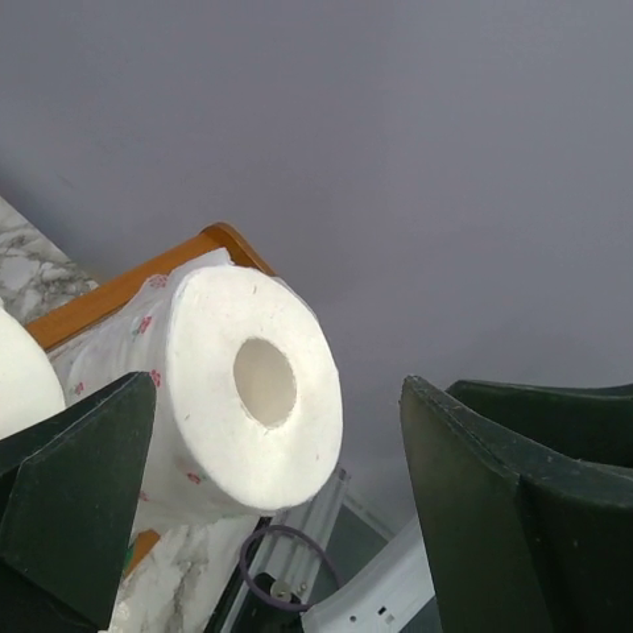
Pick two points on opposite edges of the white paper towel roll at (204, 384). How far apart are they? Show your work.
Physical size: about 12.1 cm
Edges: (151, 279), (270, 513)
Size in the image = sqrt((270 - 151)^2 + (513 - 279)^2) = 263 px
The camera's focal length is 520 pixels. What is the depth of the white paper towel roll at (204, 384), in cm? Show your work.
Depth = focal length * physical size / size in the image = 520 * 12.1 / 263 = 23.9 cm
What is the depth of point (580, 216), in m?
0.470
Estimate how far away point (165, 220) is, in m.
0.640
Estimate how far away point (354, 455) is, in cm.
75.9
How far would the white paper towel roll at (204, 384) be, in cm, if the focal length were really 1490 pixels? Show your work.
Depth = focal length * physical size / size in the image = 1490 * 12.1 / 263 = 68.6 cm
